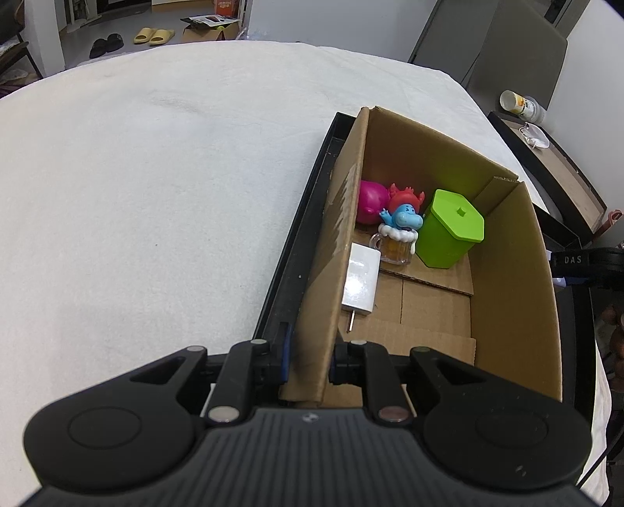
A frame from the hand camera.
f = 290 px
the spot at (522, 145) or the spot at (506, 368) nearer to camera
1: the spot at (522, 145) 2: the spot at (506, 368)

2

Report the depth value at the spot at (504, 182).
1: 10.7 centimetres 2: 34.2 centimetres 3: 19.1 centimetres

3

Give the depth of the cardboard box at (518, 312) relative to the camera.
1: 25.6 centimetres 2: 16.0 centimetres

2

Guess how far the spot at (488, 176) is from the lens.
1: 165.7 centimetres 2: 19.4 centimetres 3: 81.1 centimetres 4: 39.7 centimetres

2

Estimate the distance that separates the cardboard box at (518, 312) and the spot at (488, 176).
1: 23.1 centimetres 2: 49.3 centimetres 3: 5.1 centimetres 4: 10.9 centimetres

4

